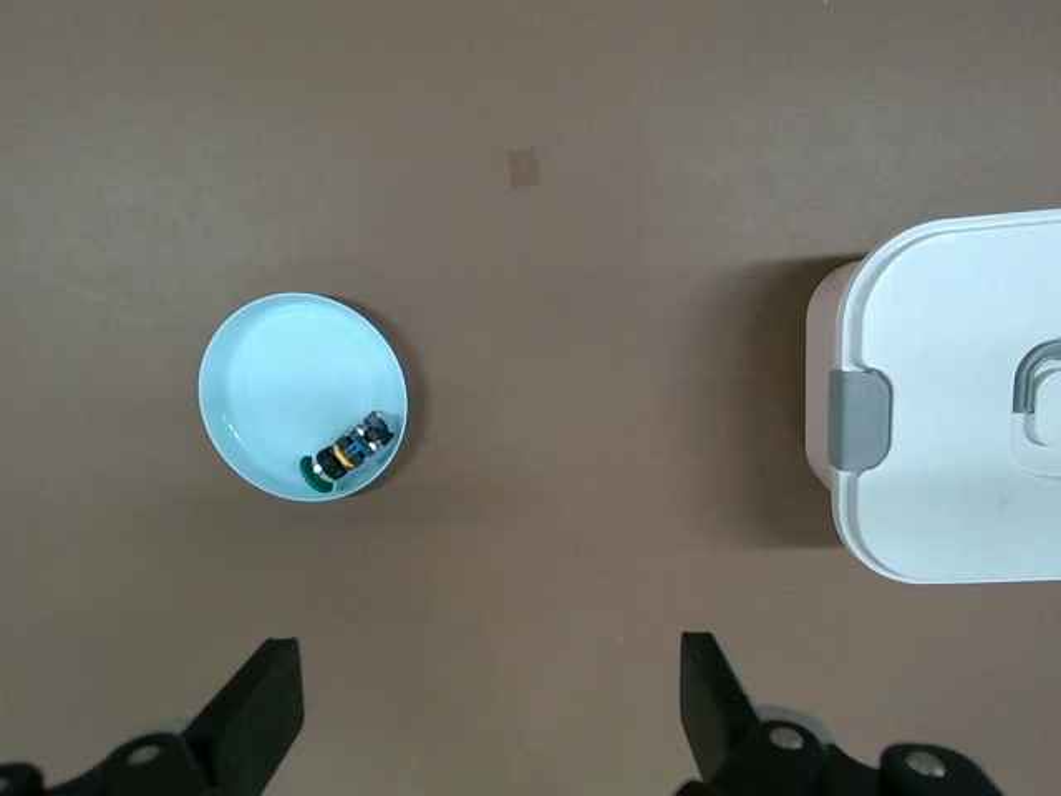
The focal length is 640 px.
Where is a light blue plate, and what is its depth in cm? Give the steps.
Pixel: (295, 368)
Endpoints: (199, 398), (406, 398)
Size in the image = 406 - 199 = 207 px
Actual size: about 18.5 cm
Depth = focal length * actual size / size in the image = 640 * 18.5 / 207 = 57.2 cm
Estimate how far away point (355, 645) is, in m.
0.621
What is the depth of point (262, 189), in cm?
54.0
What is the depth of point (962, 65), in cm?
49.8
